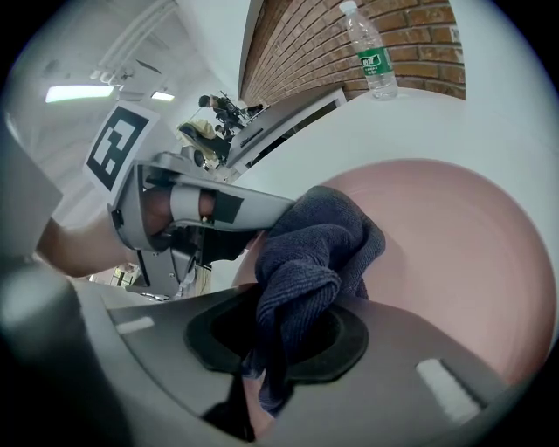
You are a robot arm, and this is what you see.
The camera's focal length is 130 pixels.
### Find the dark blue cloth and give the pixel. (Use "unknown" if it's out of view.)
(319, 249)

